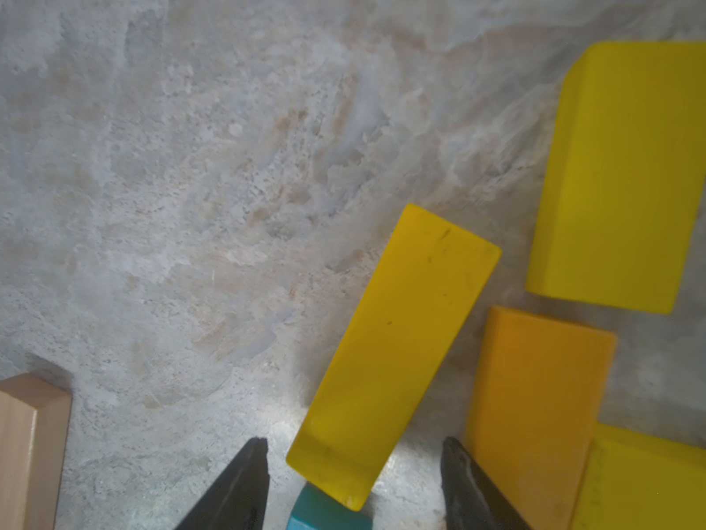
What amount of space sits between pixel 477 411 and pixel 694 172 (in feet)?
0.264

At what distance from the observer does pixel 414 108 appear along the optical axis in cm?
10.3

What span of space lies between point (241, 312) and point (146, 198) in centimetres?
6.2

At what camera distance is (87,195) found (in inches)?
5.26

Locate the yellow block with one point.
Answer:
(398, 348)

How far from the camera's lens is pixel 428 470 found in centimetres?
10.5

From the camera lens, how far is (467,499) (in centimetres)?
7.1

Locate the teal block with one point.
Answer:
[324, 511]

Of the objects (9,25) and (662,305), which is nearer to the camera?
(662,305)

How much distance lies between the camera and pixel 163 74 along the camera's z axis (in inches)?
4.87

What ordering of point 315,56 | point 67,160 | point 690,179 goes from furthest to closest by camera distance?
point 67,160 > point 315,56 > point 690,179

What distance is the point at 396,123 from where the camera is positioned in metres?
0.104

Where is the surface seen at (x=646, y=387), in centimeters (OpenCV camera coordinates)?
(9.0, 3.5, 9.0)

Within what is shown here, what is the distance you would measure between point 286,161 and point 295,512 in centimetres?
11.9

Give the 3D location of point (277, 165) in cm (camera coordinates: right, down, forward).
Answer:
(-2.9, -3.5, 11.4)

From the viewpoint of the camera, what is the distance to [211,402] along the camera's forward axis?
12.4cm

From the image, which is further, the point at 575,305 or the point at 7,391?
the point at 7,391

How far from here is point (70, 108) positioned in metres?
0.134

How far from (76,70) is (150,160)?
52 mm
